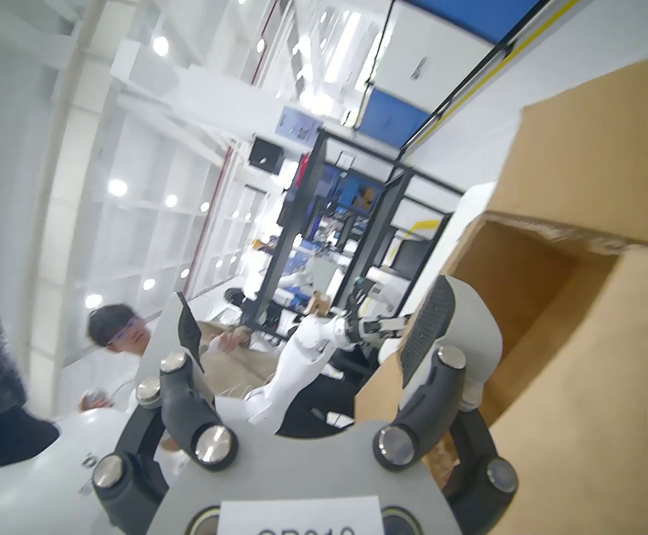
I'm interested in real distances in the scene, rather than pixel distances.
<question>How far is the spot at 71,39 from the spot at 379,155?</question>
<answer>537.0 centimeters</answer>
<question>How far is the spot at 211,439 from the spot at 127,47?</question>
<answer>548.0 centimeters</answer>
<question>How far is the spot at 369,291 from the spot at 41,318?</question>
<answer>505.2 centimeters</answer>
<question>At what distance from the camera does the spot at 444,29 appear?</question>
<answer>206.5 centimeters</answer>
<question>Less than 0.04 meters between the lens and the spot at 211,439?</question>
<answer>no</answer>
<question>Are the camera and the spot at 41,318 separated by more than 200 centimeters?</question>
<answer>yes</answer>
